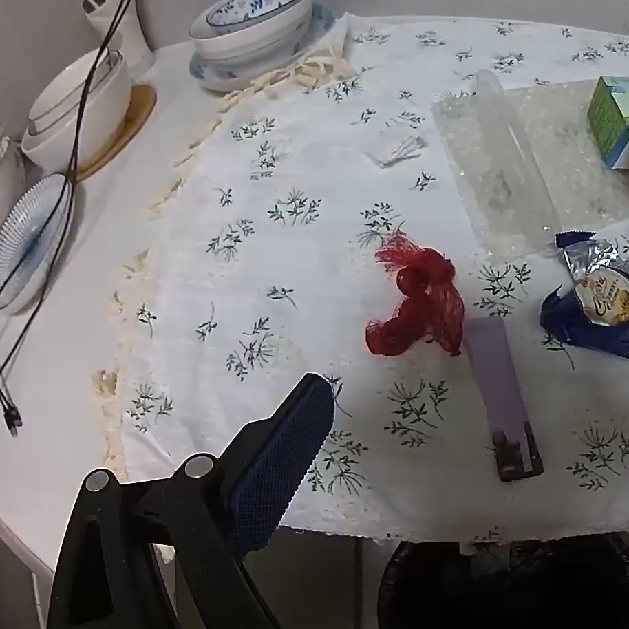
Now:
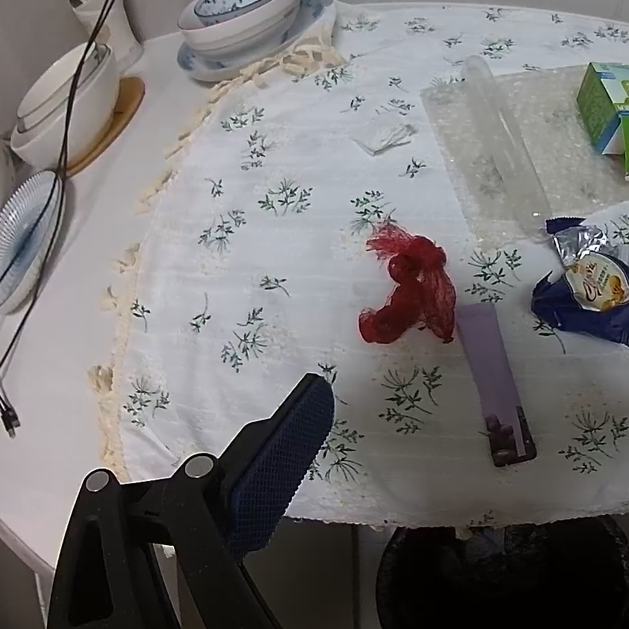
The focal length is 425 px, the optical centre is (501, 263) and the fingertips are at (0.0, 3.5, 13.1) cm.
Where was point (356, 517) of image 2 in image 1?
[358, 530]
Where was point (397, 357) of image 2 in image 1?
[403, 370]
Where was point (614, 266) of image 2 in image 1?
[624, 281]
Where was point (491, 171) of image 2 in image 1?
[501, 185]
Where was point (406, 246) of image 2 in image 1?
[415, 258]
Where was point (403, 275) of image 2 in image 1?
[411, 287]
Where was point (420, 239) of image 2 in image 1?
[429, 252]
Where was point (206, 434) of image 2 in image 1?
[208, 442]
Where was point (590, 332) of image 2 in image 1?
[600, 347]
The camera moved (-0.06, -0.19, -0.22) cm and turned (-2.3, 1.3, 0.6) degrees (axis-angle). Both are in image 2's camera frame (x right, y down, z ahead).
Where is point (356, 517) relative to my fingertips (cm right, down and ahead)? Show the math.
Match in image 1: (358, 530)
Lens distortion: too large to triangulate
Estimated depth: about 21.7 cm
Right of the camera: about -9.0 cm
Down from the camera: about 15.6 cm
From the fingertips = (right, down, depth) - fingertips = (-9.0, 15.6, 21.7) - (0.0, 3.5, 13.1) = (-9.0, 12.1, 8.6) cm
Between the fingers? no
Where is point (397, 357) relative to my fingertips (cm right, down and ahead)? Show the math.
Match in image 1: (403, 370)
Lens distortion: small
Without the rotation = (403, 370) rotated by (2.3, -1.3, -0.6) degrees = (395, 354)
Disparity in y = 354 - 357 = -3 px, too small to triangulate
Estimated depth: about 25.5 cm
Right of the camera: about -6.5 cm
Down from the camera: about 5.8 cm
From the fingertips = (right, down, depth) - fingertips = (-6.5, 5.8, 25.5) - (0.0, 3.5, 13.1) = (-6.5, 2.3, 12.4) cm
Between the fingers? no
